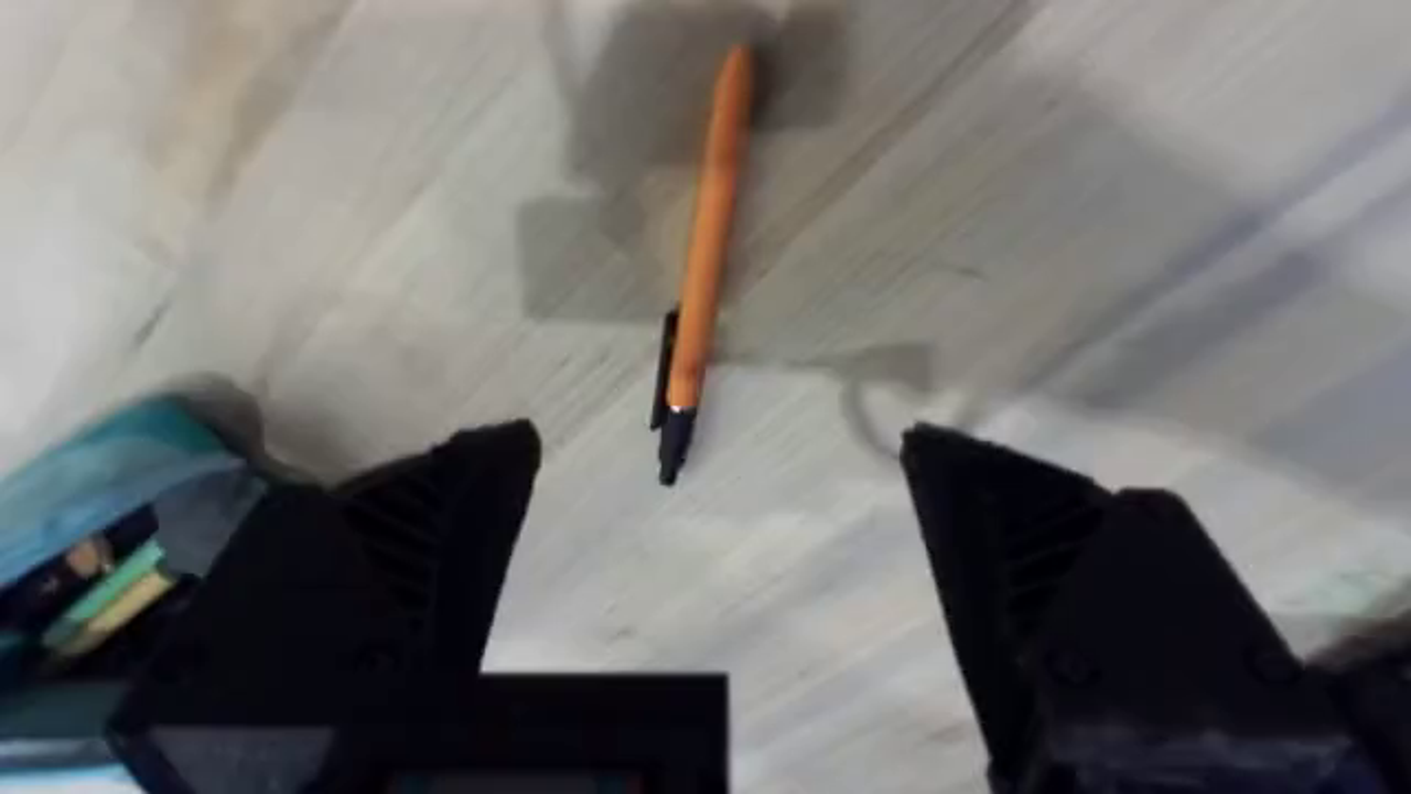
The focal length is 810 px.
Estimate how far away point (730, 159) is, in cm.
22.8
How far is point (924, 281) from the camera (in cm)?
24.7
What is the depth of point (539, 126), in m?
0.24
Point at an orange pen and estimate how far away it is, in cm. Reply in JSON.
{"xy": [688, 331], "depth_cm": 25.3}
